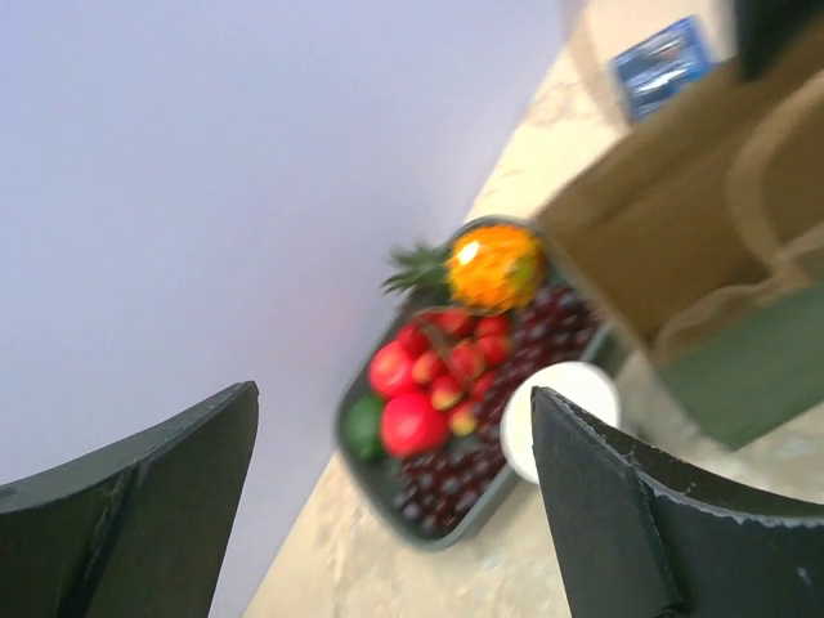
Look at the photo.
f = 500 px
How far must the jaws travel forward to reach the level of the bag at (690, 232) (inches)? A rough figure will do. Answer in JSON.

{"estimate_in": 7}

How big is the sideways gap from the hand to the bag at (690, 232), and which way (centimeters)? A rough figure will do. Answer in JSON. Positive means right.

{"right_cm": 19}

